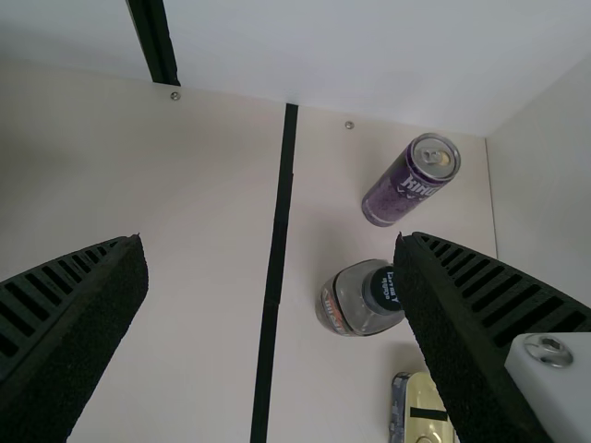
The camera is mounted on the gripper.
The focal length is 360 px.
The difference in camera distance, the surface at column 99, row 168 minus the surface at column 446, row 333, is 387 mm.
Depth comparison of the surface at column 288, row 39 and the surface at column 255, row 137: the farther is the surface at column 255, row 137.
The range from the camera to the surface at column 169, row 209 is 461 mm.
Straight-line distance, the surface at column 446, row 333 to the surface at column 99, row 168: 490 mm.
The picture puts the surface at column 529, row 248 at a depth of 460 mm.
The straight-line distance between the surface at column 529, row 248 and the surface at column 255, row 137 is 391 mm.
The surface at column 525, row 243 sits 468 mm from the camera.
